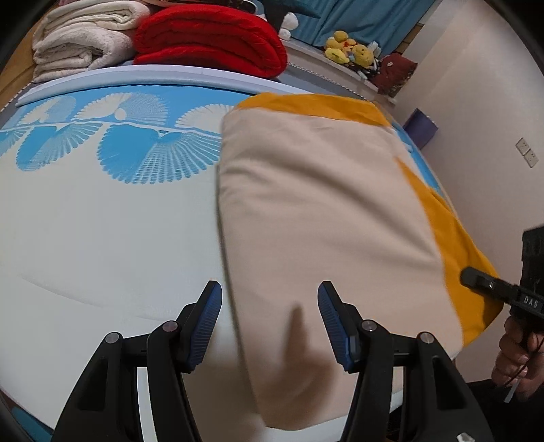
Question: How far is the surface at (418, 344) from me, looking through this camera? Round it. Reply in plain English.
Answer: Estimated at 6 cm.

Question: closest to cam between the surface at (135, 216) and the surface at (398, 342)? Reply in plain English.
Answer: The surface at (398, 342), it seems.

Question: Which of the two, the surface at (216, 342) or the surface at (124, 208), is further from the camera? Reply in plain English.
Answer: The surface at (124, 208) is the farther one.

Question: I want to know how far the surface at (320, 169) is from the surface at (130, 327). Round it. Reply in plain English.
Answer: That's roughly 26 cm.

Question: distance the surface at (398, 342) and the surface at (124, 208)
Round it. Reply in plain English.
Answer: It's about 33 cm.

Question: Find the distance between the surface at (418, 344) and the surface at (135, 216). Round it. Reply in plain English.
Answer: Approximately 31 cm.

